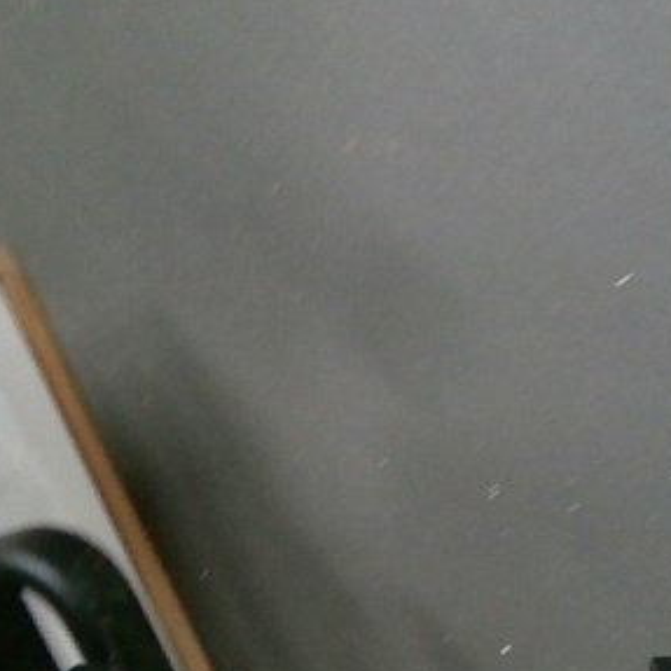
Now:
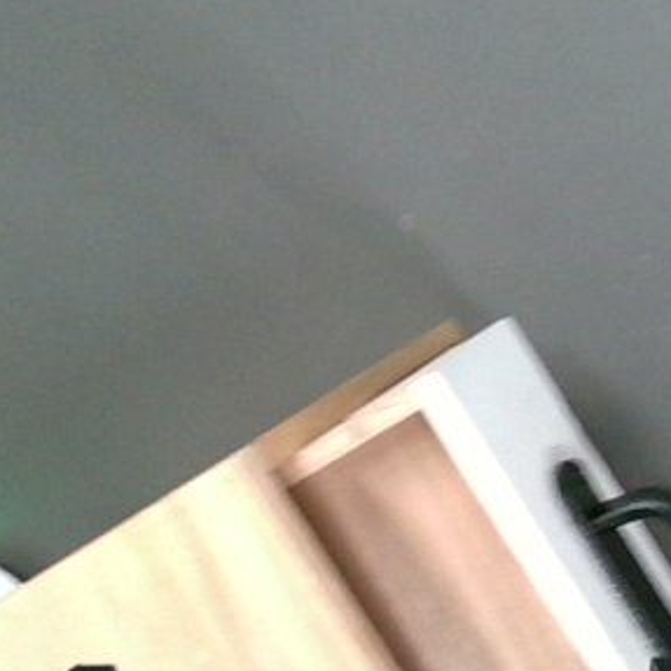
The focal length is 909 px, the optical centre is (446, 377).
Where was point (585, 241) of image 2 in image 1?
[201, 153]
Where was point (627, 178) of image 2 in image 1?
[266, 64]
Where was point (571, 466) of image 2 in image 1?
out of view
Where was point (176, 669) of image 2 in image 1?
out of view
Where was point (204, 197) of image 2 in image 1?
out of view
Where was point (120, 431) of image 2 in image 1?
out of view
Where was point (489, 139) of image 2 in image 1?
out of view
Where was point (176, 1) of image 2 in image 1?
out of view
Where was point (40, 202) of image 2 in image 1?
out of view
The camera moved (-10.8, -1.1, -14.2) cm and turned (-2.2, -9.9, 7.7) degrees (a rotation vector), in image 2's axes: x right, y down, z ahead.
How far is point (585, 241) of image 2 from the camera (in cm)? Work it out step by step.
Same point in image 1: (201, 153)
Lens distortion: small
With the camera's turn undone = (201, 153) rotated by (2.2, 9.9, -7.7) degrees = (332, 148)
Shift in x = 332 − 585 = -253 px
Pixels from centre = 332 − 446 = -114 px
Depth = (focal length × move right − pixels from centre × move ahead) / shift = (909 × (-10.8) − (-114) × (-14.2)) / (-253) = (-9817.2 − 1618.8) / (-253) = -11436 / (-253) = 45.2 cm
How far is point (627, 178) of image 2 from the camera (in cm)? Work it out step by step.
Same point in image 1: (266, 64)
Lens distortion: small
With the camera's turn undone = (266, 64) rotated by (2.2, 9.9, -7.7) degrees = (382, 49)
Shift in x = 382 − 627 = -245 px
Pixels from centre = 382 − 446 = -64 px
Depth = (focal length × move right − pixels from centre × move ahead) / shift = (909 × (-10.8) − (-64) × (-14.2)) / (-245) = (-9817.2 − 908.8) / (-245) = -10726 / (-245) = 43.8 cm
